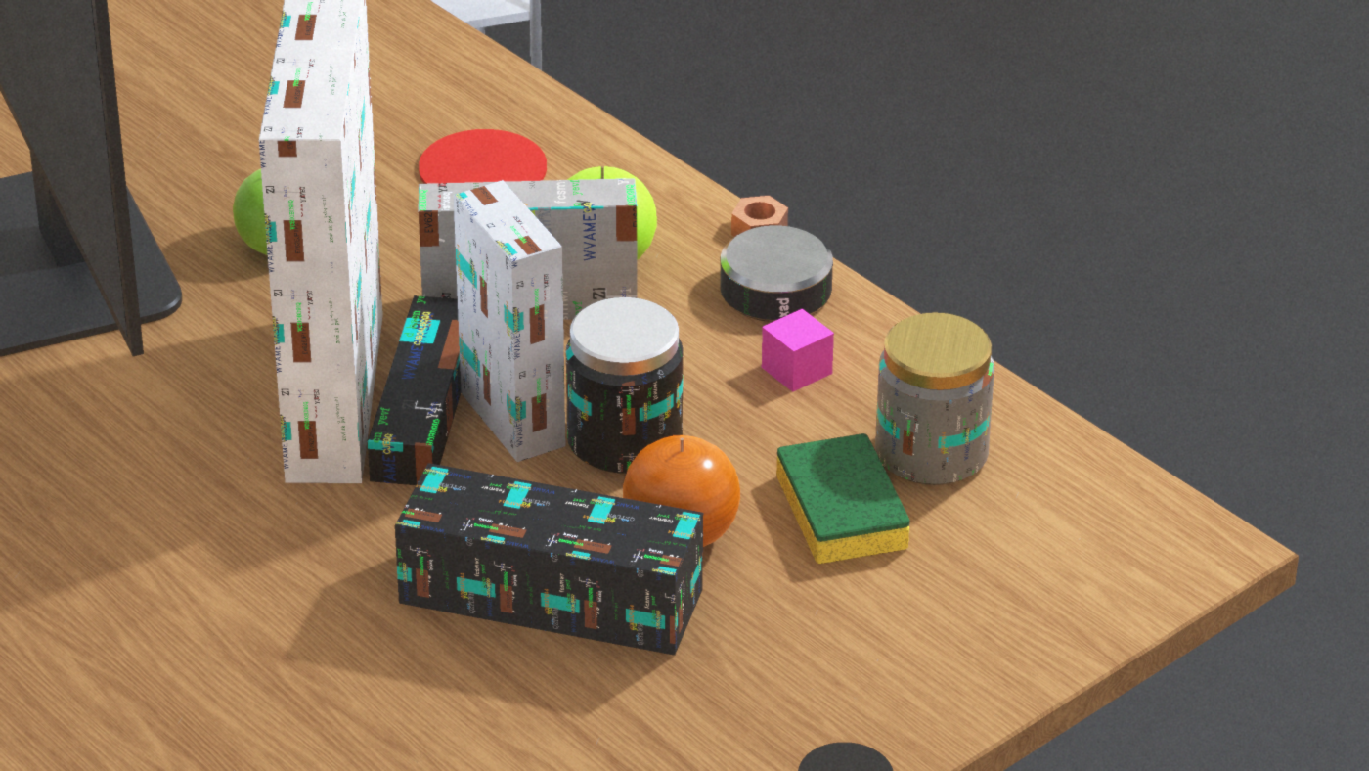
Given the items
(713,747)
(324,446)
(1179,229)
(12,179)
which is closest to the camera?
(713,747)

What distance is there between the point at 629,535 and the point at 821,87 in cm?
183.9

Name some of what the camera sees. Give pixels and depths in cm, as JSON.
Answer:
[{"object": "box", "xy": [322, 238], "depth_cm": 247.2}, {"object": "jar", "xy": [934, 398], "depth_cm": 255.1}]

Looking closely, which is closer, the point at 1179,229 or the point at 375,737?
the point at 375,737

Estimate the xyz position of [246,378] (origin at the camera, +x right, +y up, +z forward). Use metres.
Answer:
(-0.322, 0.005, 2.699)

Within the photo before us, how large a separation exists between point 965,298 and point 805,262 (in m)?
1.15

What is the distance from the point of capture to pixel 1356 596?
3.51 m

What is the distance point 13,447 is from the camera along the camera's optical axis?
8.635ft

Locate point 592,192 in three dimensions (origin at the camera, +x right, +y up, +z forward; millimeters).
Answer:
(-68, 143, 2712)

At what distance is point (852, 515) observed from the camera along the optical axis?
8.316ft

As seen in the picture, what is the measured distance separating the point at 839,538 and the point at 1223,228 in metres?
1.58

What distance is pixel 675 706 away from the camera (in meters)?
2.42

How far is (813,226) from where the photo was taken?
4.00 metres

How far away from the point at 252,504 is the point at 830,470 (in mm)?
407

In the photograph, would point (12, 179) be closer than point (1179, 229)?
Yes

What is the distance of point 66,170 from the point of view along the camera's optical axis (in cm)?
259.5

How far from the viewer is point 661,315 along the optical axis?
2590 millimetres

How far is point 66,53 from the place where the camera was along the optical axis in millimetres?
2491
